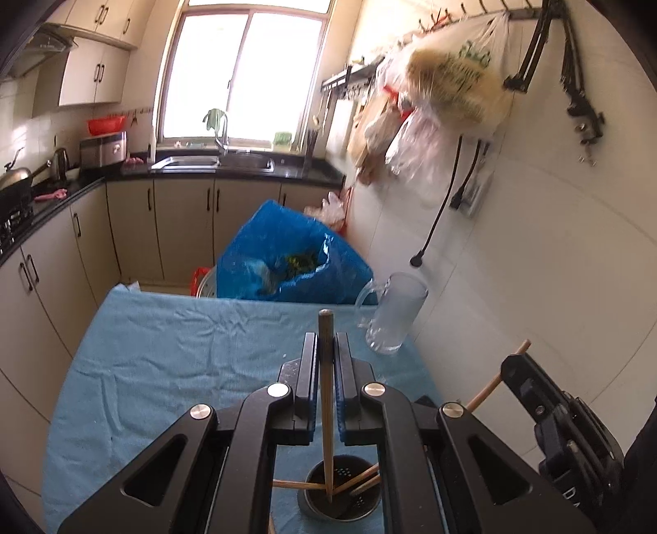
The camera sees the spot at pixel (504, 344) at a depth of 399 millimetres.
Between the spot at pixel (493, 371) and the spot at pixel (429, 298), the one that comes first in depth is the spot at pixel (493, 371).
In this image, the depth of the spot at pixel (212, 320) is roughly 461 millimetres.
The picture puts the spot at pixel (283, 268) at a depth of 805 millimetres.
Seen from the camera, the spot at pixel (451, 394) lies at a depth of 517 millimetres.
